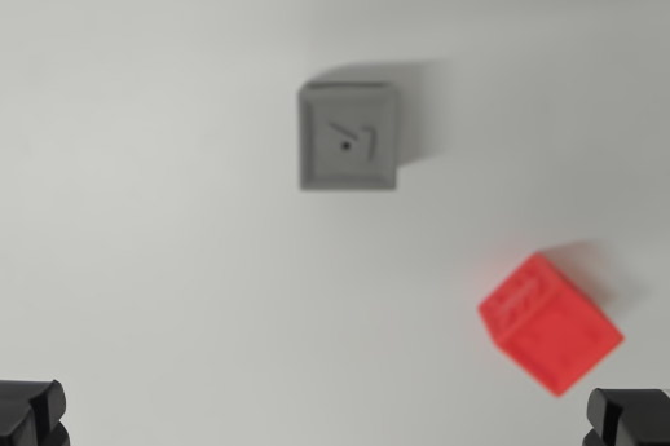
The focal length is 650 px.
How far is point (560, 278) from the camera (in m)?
0.394
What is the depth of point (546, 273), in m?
0.400
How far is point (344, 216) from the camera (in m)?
0.423
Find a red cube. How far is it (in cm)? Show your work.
Position in the image: (540, 318)
Endpoints: (503, 282), (590, 369)
Size in pixels = sqrt((590 - 503)^2 + (369 - 282)^2) = 123 px
Actual size ≈ 7.3 cm
Distance = focal length * actual size / size in pixels = 650 * 7.3 / 123 = 38.6 cm
